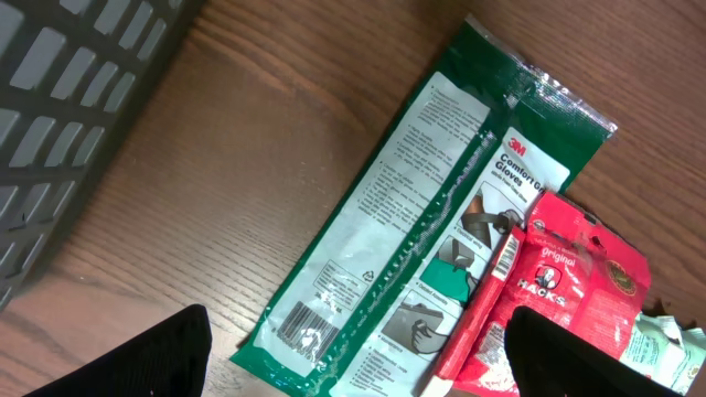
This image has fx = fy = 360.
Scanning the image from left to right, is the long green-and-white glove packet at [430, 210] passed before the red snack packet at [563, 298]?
Yes.
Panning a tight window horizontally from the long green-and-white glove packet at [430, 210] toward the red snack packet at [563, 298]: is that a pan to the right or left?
Right.
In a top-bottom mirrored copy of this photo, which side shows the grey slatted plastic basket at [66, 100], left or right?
Left.
